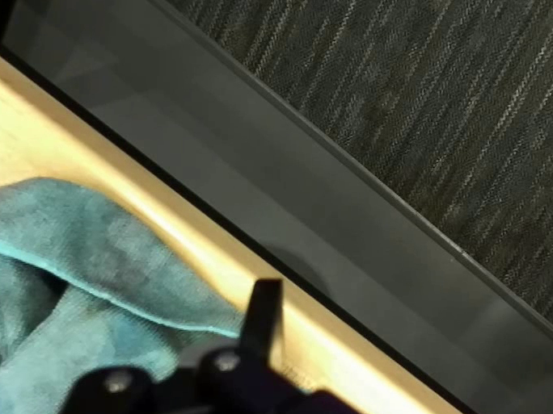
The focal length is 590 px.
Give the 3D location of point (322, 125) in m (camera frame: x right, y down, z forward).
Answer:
(0.103, -0.181, 1.322)

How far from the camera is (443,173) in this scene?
1299 mm

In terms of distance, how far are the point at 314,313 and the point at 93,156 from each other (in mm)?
152

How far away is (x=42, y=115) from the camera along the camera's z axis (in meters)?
0.340

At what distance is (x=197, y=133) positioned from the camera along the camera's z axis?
4.480 ft

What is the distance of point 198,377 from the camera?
0.110 meters

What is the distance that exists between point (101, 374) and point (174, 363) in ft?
0.722

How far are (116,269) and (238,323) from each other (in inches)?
2.73

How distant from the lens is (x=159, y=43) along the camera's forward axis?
1.350m

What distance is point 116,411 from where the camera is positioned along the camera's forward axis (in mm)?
99

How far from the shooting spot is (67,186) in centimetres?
32.3

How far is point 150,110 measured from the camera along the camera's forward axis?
4.518ft

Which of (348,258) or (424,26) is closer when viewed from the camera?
(424,26)

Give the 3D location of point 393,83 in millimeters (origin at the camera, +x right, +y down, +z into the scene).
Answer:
(255, -269, 1283)

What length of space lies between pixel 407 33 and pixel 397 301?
602mm

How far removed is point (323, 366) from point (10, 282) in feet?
0.556

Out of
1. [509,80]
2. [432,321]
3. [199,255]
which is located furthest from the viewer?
[432,321]

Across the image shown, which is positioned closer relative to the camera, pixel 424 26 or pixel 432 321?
pixel 424 26

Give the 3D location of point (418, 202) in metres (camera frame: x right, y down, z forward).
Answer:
(0.321, -0.010, 1.319)

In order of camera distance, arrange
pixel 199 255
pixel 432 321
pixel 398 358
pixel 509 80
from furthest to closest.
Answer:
pixel 432 321, pixel 509 80, pixel 398 358, pixel 199 255

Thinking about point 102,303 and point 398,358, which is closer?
point 102,303

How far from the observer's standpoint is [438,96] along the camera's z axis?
1.273 meters

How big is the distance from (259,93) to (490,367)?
33.09 inches
